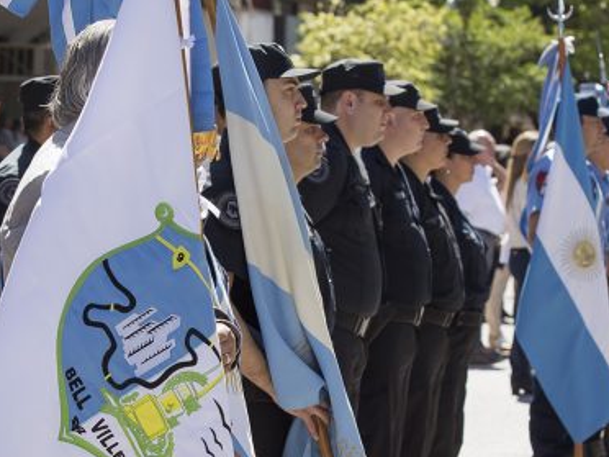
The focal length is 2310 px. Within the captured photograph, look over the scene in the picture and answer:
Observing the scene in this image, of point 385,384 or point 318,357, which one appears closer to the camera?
point 318,357

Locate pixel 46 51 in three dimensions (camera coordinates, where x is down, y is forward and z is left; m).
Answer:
(-2.78, 36.39, 4.06)

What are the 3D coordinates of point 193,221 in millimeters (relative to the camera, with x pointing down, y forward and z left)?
(-14, 4744, 227)

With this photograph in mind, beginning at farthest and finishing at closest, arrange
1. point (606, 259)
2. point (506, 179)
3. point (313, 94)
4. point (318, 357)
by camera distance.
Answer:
point (506, 179) → point (606, 259) → point (313, 94) → point (318, 357)

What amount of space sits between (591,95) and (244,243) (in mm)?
6852

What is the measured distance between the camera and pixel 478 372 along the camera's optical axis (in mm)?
19782

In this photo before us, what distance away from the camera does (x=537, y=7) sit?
186 ft

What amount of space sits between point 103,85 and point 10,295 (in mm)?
491

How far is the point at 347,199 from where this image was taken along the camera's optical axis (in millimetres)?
8422

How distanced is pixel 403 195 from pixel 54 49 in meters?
2.18

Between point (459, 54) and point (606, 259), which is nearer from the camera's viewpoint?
point (606, 259)

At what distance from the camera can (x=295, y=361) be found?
20.6 ft

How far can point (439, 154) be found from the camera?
437 inches

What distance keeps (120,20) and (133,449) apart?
909 millimetres

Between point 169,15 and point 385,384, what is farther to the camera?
point 385,384

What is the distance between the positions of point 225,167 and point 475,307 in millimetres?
3981

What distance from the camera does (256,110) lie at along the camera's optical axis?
609cm

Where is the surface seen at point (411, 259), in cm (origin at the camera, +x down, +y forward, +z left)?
(13, 946, -44)

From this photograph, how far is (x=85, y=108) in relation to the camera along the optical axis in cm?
473

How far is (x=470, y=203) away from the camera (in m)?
19.7

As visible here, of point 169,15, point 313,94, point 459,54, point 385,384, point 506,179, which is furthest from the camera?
point 459,54

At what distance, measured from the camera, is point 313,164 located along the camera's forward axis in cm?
763

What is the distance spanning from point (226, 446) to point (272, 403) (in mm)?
2373
